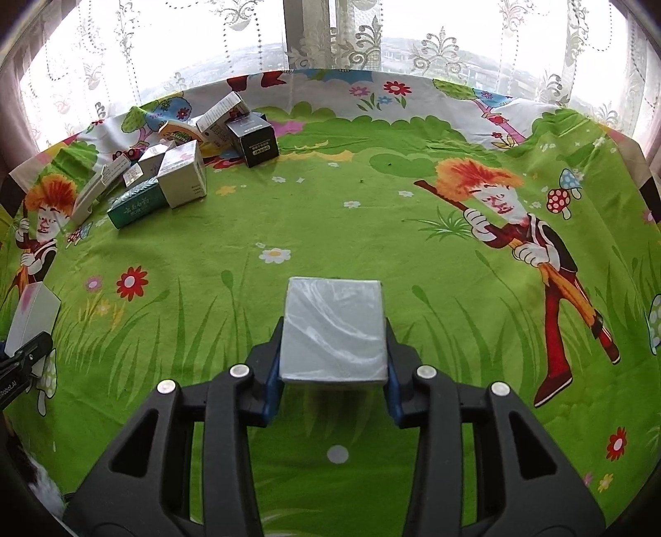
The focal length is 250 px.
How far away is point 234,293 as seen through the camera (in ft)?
0.49

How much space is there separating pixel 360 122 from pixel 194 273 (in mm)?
290

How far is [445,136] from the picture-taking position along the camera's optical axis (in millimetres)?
295

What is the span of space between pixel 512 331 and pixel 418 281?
0.235ft

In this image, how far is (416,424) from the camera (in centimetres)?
6.5

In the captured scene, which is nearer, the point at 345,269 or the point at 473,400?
the point at 473,400

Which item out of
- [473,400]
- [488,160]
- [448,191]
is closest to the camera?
[473,400]

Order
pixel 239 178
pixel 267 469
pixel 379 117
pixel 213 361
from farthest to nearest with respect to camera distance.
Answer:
pixel 379 117
pixel 239 178
pixel 213 361
pixel 267 469

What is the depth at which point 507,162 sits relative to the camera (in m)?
0.26

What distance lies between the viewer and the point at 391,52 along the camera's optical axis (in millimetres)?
319

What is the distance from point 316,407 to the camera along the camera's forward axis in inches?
4.20

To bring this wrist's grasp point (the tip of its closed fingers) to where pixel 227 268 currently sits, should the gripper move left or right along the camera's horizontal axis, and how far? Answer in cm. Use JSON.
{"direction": "left", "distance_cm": 7.4}

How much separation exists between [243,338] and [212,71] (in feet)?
1.53

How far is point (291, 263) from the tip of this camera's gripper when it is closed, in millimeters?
56

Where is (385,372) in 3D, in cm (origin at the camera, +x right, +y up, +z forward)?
(1.8, -4.2, 8.4)

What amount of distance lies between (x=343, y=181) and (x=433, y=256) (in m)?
0.11

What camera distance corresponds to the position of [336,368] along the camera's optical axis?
0.278 feet

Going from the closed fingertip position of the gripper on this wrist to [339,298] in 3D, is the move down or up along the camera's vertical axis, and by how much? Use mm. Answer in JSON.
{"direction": "up", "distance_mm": 20}

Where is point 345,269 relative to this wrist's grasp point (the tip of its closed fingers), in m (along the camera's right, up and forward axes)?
(0.006, 0.029, 0.031)

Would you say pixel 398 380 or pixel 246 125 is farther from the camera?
pixel 246 125

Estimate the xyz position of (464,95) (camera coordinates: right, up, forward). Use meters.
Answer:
(0.223, 0.278, 0.331)

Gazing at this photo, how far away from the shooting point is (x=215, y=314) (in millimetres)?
140

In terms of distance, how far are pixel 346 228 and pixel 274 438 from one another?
144 mm

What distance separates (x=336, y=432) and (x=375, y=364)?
0.154 ft

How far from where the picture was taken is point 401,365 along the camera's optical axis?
0.08m

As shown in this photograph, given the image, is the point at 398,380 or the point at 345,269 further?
the point at 345,269

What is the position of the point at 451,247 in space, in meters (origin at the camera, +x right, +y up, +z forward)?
(0.085, 0.007, 0.170)
